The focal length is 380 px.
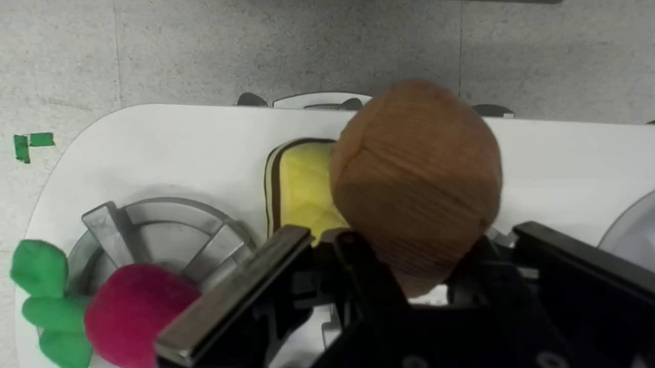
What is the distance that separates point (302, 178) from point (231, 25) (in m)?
0.58

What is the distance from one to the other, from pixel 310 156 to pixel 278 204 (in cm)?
3.1

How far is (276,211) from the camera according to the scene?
0.20 meters

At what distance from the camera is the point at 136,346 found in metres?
0.19

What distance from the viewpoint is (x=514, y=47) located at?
2.180 feet

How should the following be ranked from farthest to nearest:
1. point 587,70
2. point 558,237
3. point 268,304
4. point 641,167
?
1. point 587,70
2. point 641,167
3. point 558,237
4. point 268,304

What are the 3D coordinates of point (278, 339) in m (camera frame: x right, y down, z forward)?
(-0.013, 0.041, 0.099)

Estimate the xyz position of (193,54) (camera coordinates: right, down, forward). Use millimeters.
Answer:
(-244, -236, 679)

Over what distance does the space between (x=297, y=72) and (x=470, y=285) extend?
63.4 centimetres

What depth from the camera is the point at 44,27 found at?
0.67 m

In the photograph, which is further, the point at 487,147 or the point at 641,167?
the point at 641,167

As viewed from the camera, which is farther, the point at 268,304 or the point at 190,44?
the point at 190,44

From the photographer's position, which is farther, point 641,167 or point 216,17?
point 216,17

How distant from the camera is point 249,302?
0.308 feet

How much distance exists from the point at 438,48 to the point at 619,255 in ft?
1.68

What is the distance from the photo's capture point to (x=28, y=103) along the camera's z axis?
2.253ft

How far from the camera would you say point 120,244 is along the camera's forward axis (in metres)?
0.22

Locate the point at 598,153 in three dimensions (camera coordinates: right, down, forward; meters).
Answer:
(0.171, -0.020, 0.237)

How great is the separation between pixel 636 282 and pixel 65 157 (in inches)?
11.70

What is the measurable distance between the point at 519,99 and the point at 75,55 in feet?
2.63

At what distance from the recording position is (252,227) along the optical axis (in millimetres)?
245

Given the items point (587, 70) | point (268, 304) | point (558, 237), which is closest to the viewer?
point (268, 304)

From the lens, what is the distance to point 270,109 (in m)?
0.24
